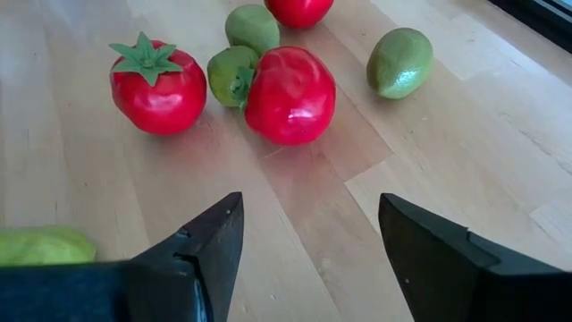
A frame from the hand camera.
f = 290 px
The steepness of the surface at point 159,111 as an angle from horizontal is 71°.
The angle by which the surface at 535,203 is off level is 0°.
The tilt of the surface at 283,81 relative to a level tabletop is 20°.
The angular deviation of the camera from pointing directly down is 30°.
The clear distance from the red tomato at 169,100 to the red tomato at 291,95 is 4cm.
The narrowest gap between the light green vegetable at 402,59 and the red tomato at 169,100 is 13cm.
